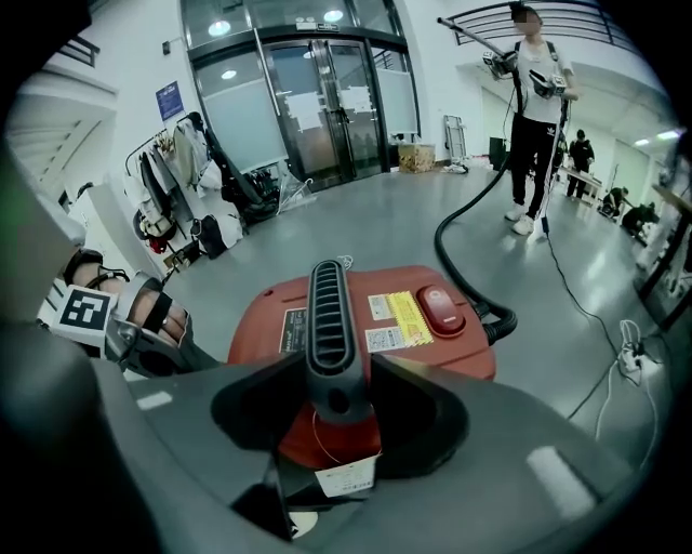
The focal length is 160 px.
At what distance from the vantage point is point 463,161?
2620mm

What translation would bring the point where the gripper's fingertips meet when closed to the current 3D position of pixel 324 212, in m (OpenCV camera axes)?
(-0.201, -0.725, 1.637)

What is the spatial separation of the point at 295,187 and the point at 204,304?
69.04 inches

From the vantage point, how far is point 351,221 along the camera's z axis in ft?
4.712

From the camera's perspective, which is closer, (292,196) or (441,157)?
(292,196)

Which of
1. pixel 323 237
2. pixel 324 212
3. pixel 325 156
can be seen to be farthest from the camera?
pixel 325 156

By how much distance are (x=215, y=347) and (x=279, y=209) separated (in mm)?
1895

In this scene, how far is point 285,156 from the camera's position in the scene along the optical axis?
2.104 m

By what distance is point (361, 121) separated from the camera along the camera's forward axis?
2156 mm

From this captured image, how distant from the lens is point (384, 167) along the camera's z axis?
9.062ft

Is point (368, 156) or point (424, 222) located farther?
point (368, 156)

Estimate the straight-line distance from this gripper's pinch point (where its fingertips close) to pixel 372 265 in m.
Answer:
0.852

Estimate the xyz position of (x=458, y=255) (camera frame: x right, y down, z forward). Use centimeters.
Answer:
(67.6, -10.1, 83.9)

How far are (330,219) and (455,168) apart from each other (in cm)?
271.3

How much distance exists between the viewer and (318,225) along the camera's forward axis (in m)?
1.516

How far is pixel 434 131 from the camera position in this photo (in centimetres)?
237.5

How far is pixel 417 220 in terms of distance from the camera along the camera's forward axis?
4.066 ft

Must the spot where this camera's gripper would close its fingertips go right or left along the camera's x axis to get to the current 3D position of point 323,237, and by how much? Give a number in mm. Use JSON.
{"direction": "left", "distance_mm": 156}

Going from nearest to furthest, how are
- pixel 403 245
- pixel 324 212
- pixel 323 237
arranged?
pixel 403 245 < pixel 323 237 < pixel 324 212

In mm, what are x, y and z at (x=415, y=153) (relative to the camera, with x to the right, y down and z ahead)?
(1249, -2081, 2322)

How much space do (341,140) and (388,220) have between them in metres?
1.990

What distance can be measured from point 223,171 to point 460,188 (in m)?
2.907

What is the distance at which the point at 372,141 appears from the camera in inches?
95.22

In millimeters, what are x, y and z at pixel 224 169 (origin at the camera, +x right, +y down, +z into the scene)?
(-1401, -1220, 1472)

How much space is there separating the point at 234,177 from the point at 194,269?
116.0 cm
